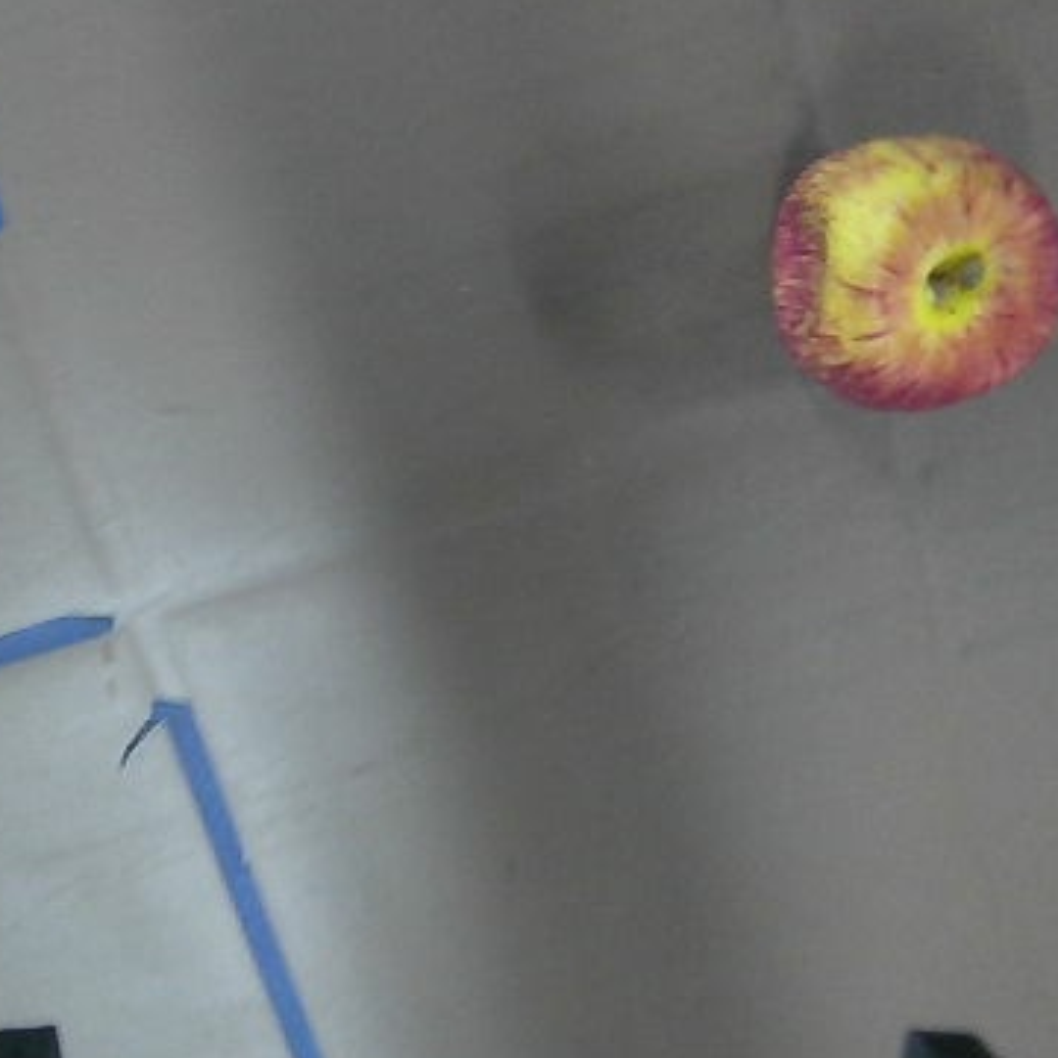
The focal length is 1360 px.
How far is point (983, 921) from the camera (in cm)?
47.3
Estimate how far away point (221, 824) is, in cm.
47.6
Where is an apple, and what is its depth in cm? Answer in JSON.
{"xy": [915, 254], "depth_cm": 36.3}
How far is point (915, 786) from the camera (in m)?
0.462
